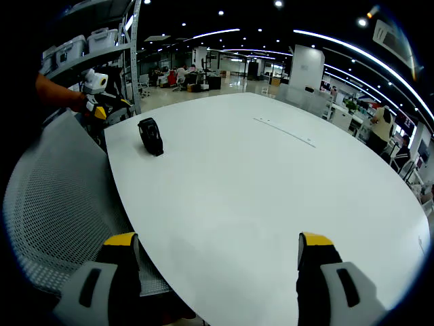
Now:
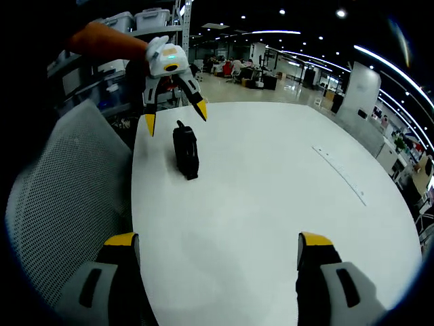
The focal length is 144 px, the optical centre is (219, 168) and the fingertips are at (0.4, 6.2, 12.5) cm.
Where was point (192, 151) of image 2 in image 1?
[156, 134]
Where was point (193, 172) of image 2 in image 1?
[160, 149]
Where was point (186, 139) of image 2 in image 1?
[149, 125]
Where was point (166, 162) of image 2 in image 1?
[136, 150]
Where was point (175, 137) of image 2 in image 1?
[140, 127]
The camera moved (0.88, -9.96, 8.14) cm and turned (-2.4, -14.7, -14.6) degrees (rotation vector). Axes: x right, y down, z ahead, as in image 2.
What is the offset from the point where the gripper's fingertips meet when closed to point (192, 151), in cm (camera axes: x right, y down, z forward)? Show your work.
Same point in image 1: (156, 134)
Lens distortion: too large to triangulate
Estimated depth ≈ 28.5 cm
Right of the camera = (x - centre x) × depth / focal length = (192 - 219) × 28.5 / 144 = -5.3 cm
Down from the camera = (y - centre y) × depth / focal length = (151 - 168) × 28.5 / 144 = -3.4 cm
From the fingertips = (right, down, depth) - fingertips = (-5.3, -3.4, 28.5) - (0.4, 6.2, 12.5) = (-5.7, -9.6, 16.0) cm
Is that point where the fingertips would close? no
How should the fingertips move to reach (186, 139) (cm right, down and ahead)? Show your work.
Same point in image 1: (149, 125)
Lens distortion: too large to triangulate
Estimated depth ≈ 27.7 cm
Right of the camera ≈ -6.7 cm
Down from the camera ≈ -5.7 cm
From the fingertips = (right, down, depth) - fingertips = (-6.7, -5.7, 27.7) - (0.4, 6.2, 12.5) = (-7.1, -11.9, 15.2) cm
Is that point where the fingertips would close? no
